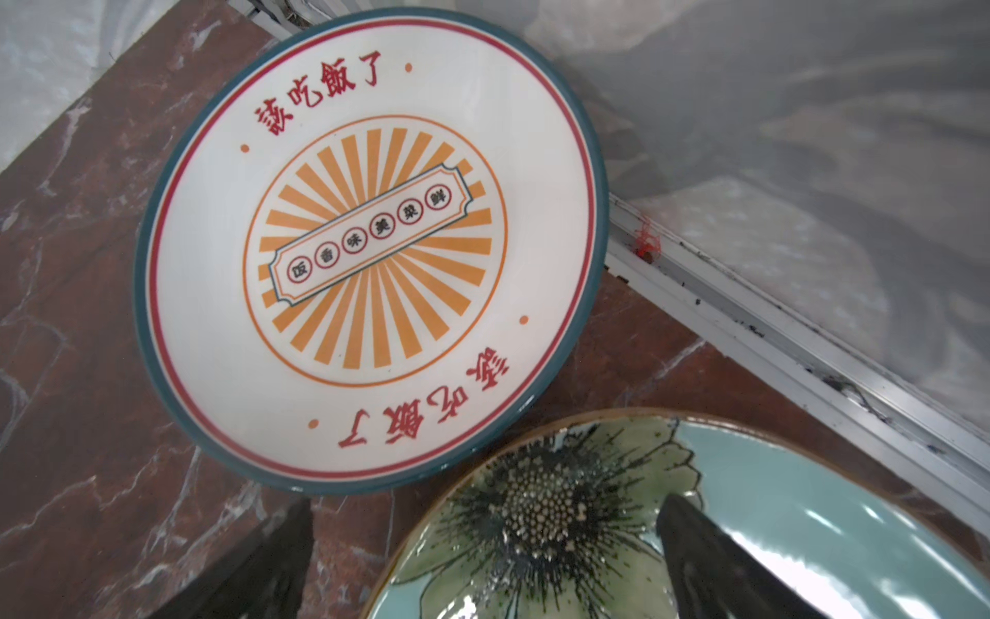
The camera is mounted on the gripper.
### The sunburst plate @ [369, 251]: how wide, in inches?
Roughly 7.9 inches

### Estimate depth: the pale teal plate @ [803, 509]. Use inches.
Roughly 4.2 inches

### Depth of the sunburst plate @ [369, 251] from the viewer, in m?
Roughly 0.161 metres

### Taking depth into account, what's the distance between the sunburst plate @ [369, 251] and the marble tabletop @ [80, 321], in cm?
Roughly 15.8 centimetres

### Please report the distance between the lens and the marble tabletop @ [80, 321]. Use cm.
Roughly 17.8 centimetres

